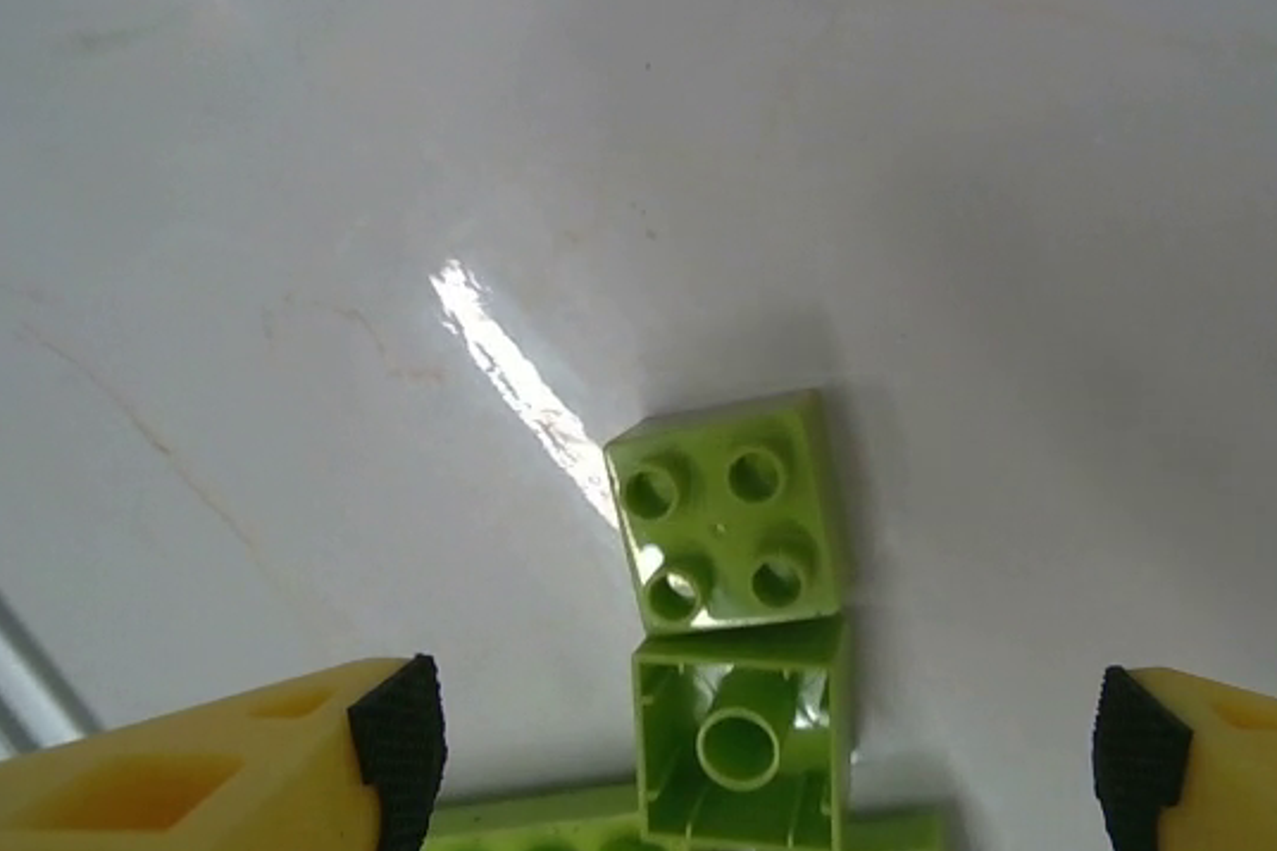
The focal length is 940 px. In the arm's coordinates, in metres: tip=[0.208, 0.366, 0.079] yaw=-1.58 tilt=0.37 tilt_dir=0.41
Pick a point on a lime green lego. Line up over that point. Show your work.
Lime green lego: at (730, 516)
Going straight down, the gripper lands at: (815, 559)
Error right in the image ~ -0.013 m
Error up in the image ~ 0.006 m
Image right, in the arm's axes = (cos(yaw), sin(yaw)) = (cos(-1.58), sin(-1.58)) = (-0.009, -1.000)
Image up, in the arm's axes = (-sin(yaw), cos(yaw)) = (1.000, -0.009)
Move = error right * image right + error up * image up = -0.013 * (-0.009, -1.000) + 0.006 * (1.000, -0.009) = (0.006, 0.013) m
New position = tip + move = (0.208, 0.366) + (0.006, 0.013) = (0.214, 0.379) m
Distance to move = sqrt(0.006**2 + 0.013**2) = 0.014 m
Lined up before moving (within 0.02 m)? 0.014 < 0.02, so yes
